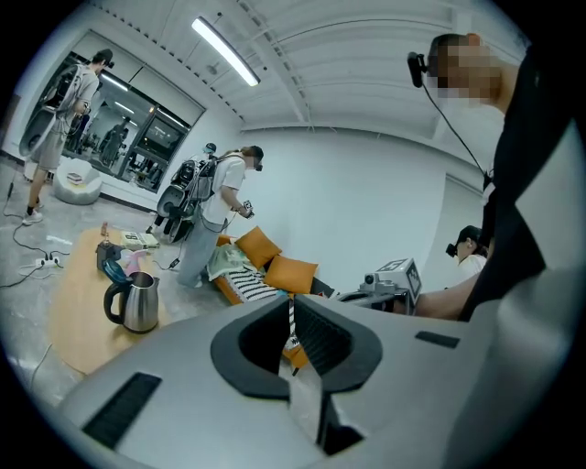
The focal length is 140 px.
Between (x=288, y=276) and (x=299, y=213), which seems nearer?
(x=288, y=276)

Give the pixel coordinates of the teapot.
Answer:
(137, 301)

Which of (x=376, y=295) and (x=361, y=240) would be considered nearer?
(x=376, y=295)

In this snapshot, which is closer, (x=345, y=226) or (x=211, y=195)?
(x=211, y=195)

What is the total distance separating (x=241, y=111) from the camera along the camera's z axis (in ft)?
7.96

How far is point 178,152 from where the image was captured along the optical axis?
82.50 inches

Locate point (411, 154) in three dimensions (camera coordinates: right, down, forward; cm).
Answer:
(150.6, -96.5, 128.2)

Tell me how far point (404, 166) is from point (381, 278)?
1.84 metres

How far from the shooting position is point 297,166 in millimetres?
1966

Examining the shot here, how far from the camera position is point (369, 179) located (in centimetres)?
148.4

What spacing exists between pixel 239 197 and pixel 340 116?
2131mm

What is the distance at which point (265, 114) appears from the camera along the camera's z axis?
2.32 metres

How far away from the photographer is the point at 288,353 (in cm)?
79.5

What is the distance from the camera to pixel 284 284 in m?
1.34

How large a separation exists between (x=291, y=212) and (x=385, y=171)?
1290 mm

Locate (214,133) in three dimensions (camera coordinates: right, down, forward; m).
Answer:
(-1.717, -2.177, 2.465)

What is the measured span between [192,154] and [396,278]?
3.56 m

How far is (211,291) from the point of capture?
1.28 metres
